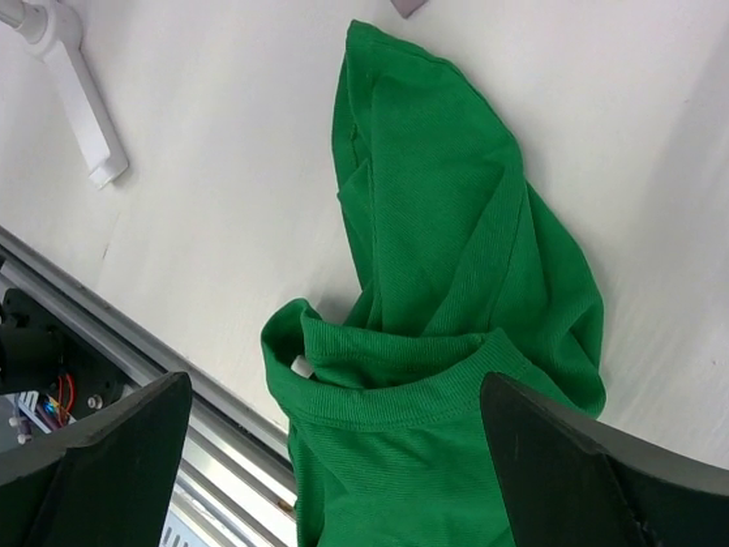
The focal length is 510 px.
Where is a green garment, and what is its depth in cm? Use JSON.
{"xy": [479, 286], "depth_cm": 28.4}
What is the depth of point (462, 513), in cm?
26.8
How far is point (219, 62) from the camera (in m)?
0.414
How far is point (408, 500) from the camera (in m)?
0.268
